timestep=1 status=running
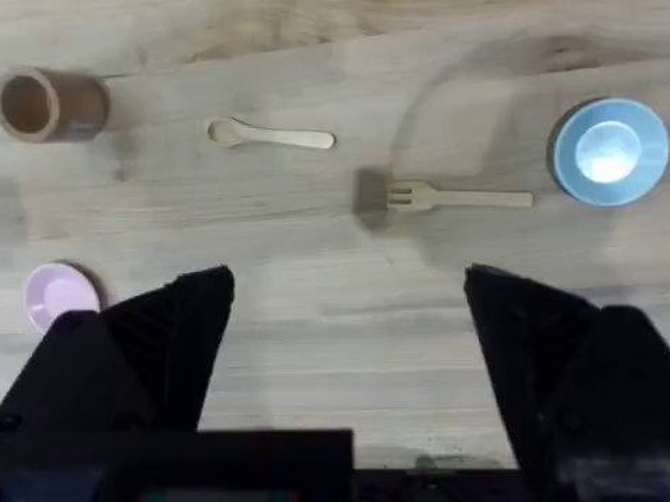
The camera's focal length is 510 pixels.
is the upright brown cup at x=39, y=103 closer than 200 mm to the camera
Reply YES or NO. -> NO.
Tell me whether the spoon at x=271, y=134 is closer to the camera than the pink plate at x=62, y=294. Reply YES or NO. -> YES.
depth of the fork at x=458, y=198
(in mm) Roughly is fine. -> 406 mm.
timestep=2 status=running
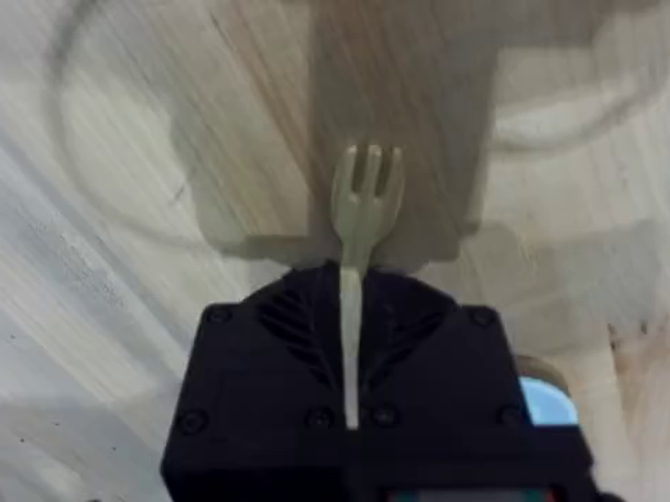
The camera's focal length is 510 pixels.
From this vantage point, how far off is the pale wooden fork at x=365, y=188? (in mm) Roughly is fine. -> 180 mm.
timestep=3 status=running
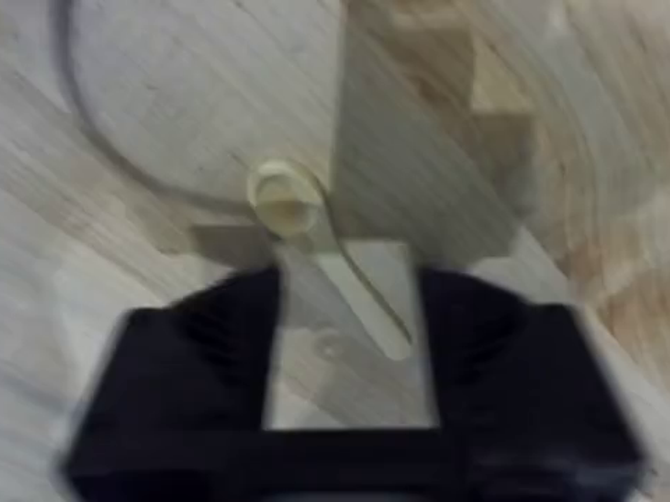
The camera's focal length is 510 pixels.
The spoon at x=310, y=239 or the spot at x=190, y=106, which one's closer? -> The spot at x=190, y=106.
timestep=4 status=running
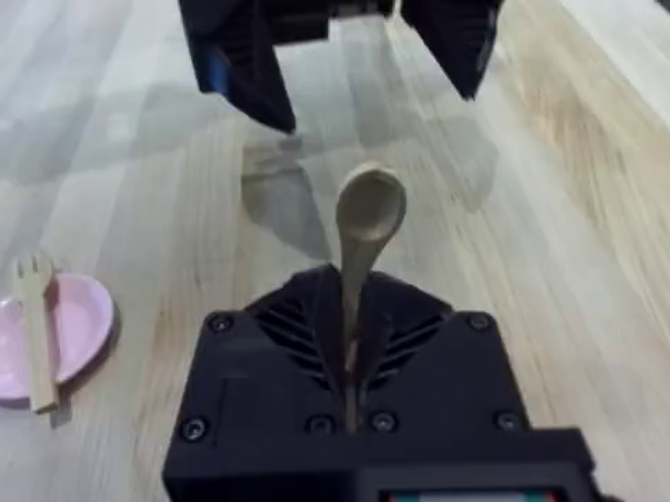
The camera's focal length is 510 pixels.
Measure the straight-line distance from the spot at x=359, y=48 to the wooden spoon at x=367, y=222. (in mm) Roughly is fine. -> 354 mm.
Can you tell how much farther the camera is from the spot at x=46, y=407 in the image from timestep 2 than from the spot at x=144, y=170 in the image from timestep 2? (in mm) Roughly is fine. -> 76 mm.
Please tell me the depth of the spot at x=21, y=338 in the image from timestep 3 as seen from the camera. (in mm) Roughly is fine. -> 240 mm.
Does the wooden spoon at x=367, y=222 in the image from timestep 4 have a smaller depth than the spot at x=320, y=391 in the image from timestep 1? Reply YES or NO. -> YES.
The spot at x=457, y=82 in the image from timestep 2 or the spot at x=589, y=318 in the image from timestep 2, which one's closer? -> The spot at x=457, y=82 in the image from timestep 2.
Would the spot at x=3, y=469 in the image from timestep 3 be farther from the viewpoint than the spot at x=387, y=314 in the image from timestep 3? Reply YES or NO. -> YES.
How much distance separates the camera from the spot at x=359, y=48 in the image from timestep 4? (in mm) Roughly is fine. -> 488 mm.
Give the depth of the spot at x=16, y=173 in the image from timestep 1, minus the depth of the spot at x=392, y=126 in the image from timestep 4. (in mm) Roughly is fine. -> 77 mm.
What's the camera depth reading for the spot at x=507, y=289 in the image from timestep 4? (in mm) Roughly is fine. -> 294 mm.
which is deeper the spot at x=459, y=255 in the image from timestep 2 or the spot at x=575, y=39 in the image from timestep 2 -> The spot at x=459, y=255 in the image from timestep 2.
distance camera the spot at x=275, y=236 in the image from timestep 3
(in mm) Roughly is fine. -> 197 mm.
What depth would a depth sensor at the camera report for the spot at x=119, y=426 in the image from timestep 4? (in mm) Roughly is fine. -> 262 mm.
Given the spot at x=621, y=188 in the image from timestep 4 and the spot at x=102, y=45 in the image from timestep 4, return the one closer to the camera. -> The spot at x=621, y=188 in the image from timestep 4.
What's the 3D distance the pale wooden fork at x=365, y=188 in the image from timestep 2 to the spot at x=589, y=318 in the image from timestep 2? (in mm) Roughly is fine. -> 120 mm.
